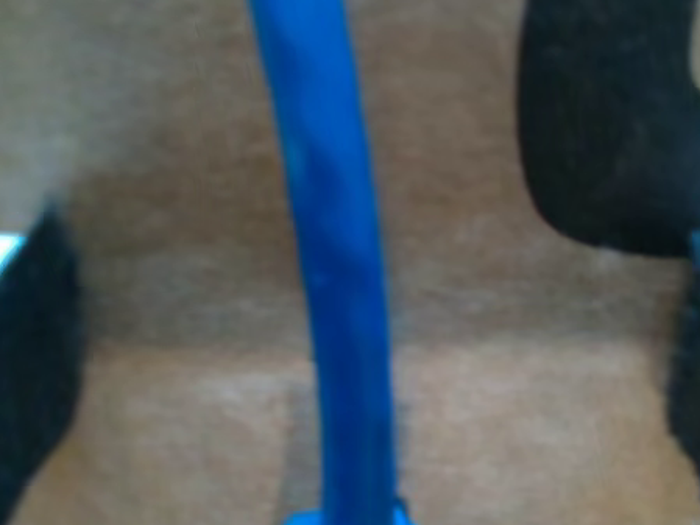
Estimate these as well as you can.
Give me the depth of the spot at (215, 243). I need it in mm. 100 millimeters
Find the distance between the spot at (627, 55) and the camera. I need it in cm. 9.1 centimeters
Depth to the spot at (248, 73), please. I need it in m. 0.091 meters
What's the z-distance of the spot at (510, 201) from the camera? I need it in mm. 97 millimeters
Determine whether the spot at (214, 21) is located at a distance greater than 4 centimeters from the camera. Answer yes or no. yes
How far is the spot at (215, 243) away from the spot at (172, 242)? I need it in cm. 0.4 centimeters
